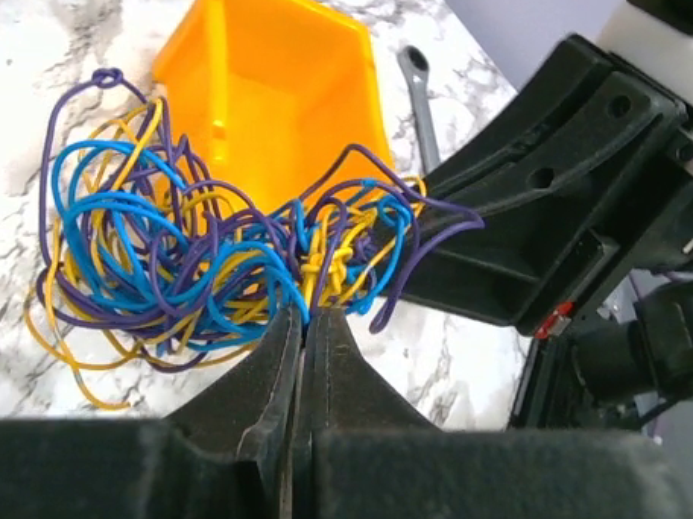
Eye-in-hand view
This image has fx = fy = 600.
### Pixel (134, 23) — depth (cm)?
37.1cm

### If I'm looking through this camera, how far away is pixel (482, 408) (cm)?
44.6cm

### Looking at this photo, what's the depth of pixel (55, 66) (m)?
0.324m

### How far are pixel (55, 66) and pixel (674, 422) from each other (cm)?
64.7cm

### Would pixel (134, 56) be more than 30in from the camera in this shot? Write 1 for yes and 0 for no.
0

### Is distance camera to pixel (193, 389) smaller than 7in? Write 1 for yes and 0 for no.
0

